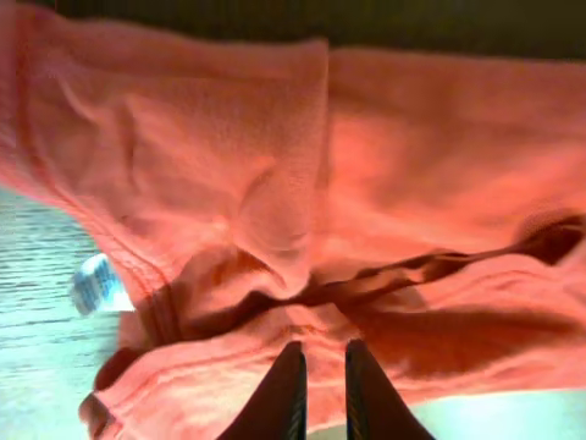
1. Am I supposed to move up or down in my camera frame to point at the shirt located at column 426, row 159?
up
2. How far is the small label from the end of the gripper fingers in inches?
3.5in
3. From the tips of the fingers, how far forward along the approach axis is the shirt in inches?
0.9in
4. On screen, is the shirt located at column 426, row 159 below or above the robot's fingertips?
above
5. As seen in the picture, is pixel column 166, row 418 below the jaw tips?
yes
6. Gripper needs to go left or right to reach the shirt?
right
